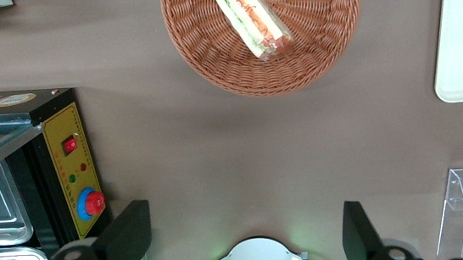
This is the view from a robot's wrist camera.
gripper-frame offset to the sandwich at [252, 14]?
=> Left: 1.5 cm, up: 12.1 cm and forward: 30.9 cm.
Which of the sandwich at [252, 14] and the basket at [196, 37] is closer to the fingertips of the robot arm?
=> The sandwich.
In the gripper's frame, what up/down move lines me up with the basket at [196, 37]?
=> Up: 9.2 cm.
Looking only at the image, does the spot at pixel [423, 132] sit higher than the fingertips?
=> Yes.
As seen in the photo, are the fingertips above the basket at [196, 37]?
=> No.
